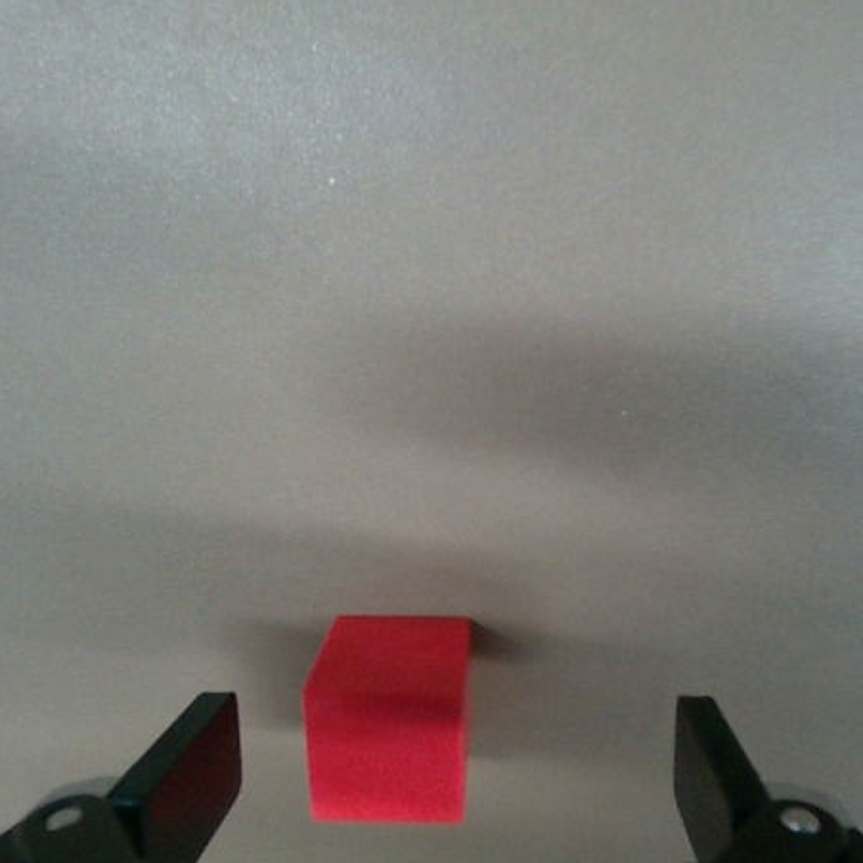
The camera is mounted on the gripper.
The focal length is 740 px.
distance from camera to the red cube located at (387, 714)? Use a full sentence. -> Measured from the camera, the red cube located at (387, 714) is 15.9cm away.
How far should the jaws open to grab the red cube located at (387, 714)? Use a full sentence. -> The breadth of the red cube located at (387, 714) is about 3.5cm.
